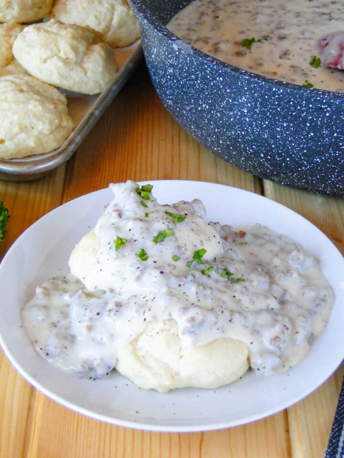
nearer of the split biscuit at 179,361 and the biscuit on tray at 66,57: The split biscuit
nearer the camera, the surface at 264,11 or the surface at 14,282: The surface at 14,282
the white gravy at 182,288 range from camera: 20.4 in
